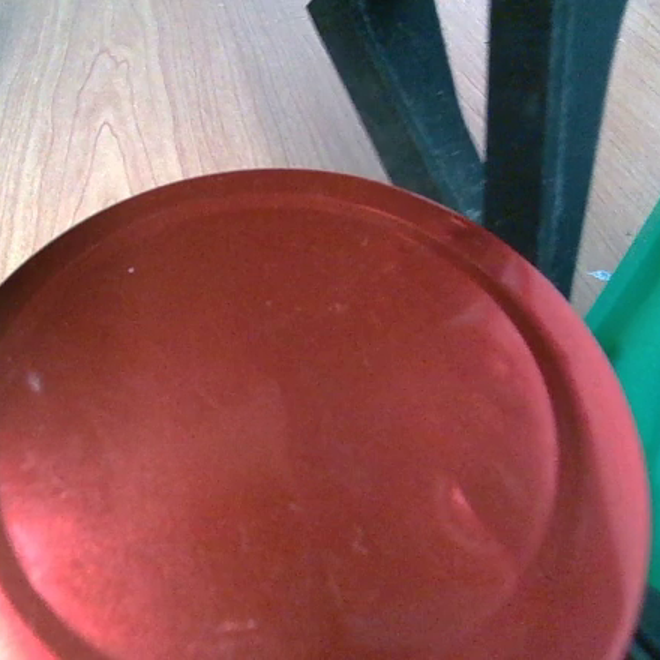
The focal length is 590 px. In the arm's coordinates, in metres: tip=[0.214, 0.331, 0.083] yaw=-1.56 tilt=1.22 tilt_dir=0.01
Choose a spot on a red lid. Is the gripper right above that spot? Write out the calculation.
Red lid: pixel (276, 413)
Spot straight below the gripper: (278, 507)
Gap right in the image ≈ -0.001 m
Gap up in the image ≈ -0.013 m, after correcting for the viewing angle (in raw pixels, the point is above the landing spot)
Image right, in the arm's axes = (cos(yaw), sin(yaw)) = (cos(-1.56), sin(-1.56)) = (0.011, -1.000)
Image up, in the arm's axes = (-sin(yaw), cos(yaw)) = (1.000, 0.011)
Move = gap right × image right + gap up × image up = -0.001 × (0.011, -1.000) + (-0.013) × (1.000, 0.011) = (-0.013, 0.001) m
New position = tip + move = (0.214, 0.331) + (-0.013, 0.001) = (0.201, 0.332) m
Distance to move = √((-0.013)² + 0.001²) = 0.013 m
Lined up (within 0.02 m)? 0.013 < 0.02, so yes
